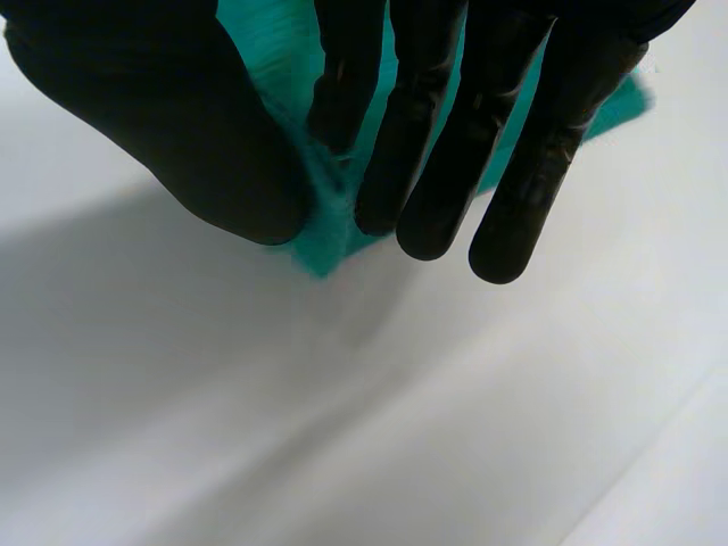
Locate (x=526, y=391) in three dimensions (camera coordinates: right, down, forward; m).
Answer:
(0.091, 0.067, 0.245)

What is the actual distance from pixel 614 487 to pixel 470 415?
0.114 m

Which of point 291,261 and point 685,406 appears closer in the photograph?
point 291,261

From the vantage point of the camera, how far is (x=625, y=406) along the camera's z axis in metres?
0.273

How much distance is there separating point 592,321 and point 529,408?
2.79 inches

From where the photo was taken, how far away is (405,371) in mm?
219

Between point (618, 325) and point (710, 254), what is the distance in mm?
129

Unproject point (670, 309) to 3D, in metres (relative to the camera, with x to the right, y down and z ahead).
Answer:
(0.215, 0.028, 0.307)

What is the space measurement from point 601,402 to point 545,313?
66 mm

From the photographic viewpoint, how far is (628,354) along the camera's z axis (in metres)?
0.281

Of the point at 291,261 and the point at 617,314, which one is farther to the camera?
the point at 617,314

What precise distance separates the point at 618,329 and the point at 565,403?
0.065 meters

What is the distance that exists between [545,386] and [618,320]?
0.075 metres

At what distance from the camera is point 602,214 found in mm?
291

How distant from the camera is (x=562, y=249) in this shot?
27.1 centimetres

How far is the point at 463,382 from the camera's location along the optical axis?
9.09 inches

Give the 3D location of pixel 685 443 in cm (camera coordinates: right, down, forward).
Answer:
(21.4, 11.5, 29.3)

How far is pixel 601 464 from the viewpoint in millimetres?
261

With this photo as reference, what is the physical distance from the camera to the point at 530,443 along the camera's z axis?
24.3 cm

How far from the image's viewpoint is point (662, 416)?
0.940ft
